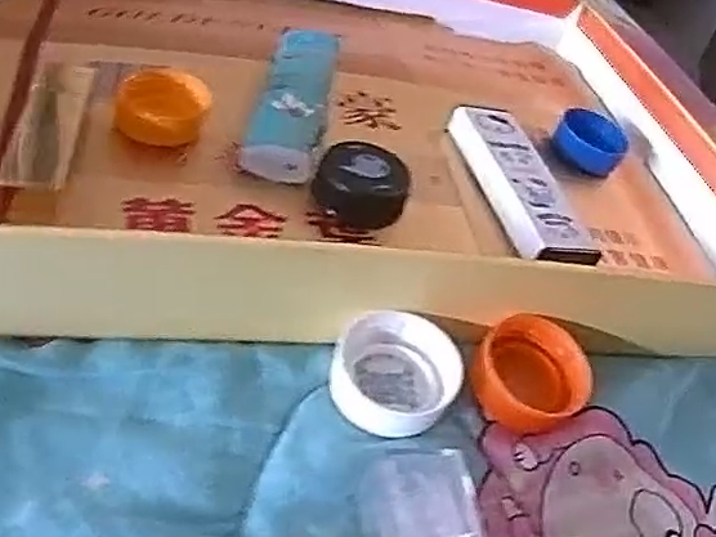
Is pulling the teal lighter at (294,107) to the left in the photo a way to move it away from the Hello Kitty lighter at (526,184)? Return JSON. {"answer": "yes"}
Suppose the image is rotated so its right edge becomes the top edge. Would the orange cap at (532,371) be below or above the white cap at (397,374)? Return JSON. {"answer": "above"}
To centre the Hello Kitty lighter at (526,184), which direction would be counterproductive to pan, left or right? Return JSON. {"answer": "left"}
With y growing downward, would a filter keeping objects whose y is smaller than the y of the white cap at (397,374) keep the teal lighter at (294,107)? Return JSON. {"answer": "yes"}
